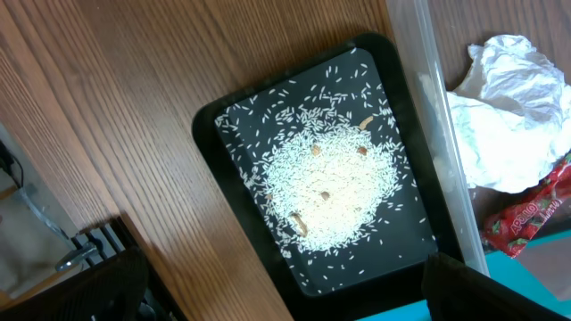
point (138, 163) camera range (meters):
0.316
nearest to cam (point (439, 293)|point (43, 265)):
point (439, 293)
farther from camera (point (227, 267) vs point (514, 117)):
point (227, 267)
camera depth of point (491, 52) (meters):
0.244
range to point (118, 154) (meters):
0.314
